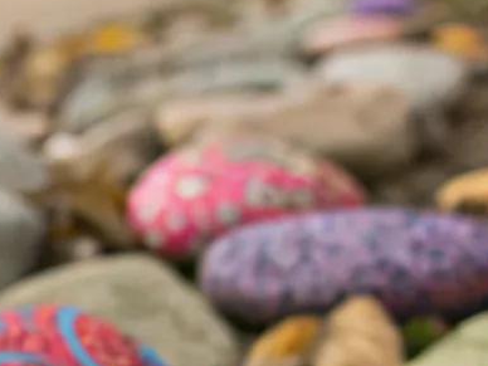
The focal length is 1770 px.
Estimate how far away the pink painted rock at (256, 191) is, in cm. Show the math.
Endpoints: (132, 234), (337, 167)
True size ≈ 8.3 cm
Size in the image = √((337 - 132)² + (234 - 167)²) = 216 px
Depth = focal length · true size / size in the image = 1770 · 8.3 / 216 = 68.0 cm
